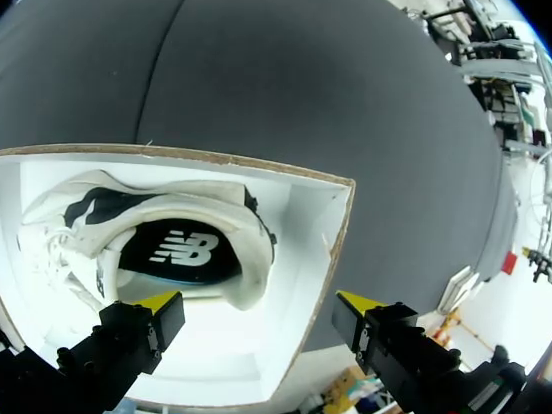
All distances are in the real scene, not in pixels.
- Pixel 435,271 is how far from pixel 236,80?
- Roughly 23.1in.
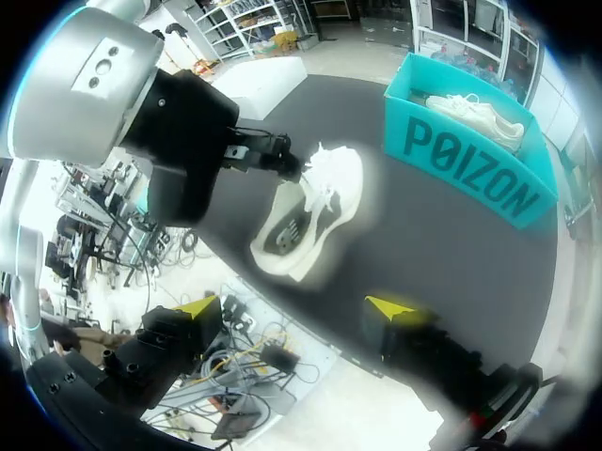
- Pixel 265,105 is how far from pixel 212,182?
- Roughly 21.1in.
